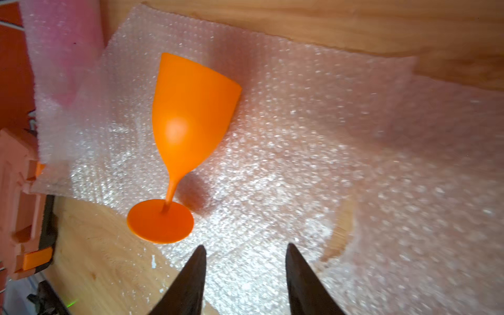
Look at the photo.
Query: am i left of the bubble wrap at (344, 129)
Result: Yes
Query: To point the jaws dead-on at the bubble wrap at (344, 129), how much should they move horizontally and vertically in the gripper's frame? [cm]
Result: Right: 9.1 centimeters and up: 3.3 centimeters
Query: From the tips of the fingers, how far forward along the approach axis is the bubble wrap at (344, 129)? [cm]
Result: 10.0 centimeters
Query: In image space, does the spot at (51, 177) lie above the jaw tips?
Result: Yes
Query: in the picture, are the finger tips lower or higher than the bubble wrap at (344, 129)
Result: Lower
